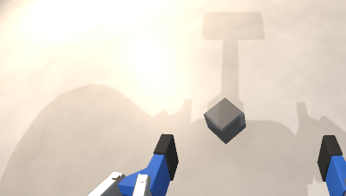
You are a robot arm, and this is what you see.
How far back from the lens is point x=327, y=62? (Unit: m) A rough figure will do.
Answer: 0.21 m
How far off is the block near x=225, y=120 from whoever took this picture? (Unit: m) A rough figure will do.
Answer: 0.18 m
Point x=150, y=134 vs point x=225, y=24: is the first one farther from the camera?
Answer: no
